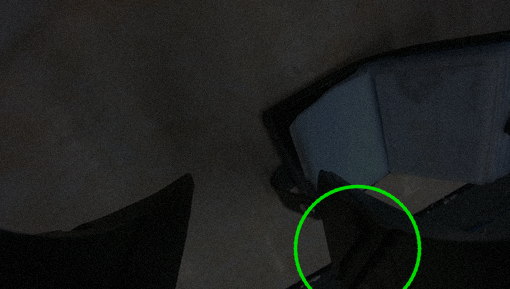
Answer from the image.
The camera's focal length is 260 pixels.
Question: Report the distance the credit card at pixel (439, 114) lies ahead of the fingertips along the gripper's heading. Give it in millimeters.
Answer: 34 millimetres

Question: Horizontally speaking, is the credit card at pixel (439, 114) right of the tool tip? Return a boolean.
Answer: true

